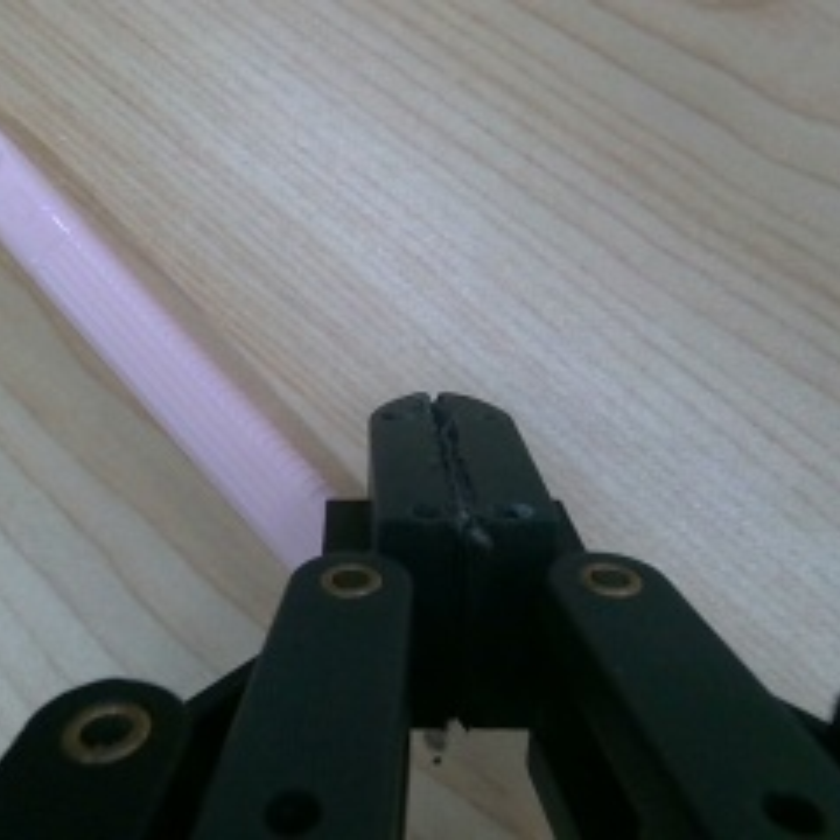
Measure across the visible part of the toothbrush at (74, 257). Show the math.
Real size ≈ 1.2 cm
Endpoints: (42, 286), (97, 238)
Apparent size = √((97 - 42)² + (286 - 238)²) = 73 px
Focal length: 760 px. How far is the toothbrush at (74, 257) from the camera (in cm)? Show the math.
Distance = focal length × real size / apparent size = 760 × 1.2 / 73 = 12.5 cm
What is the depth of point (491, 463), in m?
0.08
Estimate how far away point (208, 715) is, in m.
0.06
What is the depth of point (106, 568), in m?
0.12
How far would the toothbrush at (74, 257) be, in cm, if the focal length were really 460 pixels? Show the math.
Distance = focal length × real size / apparent size = 460 × 1.2 / 73 = 7.6 cm
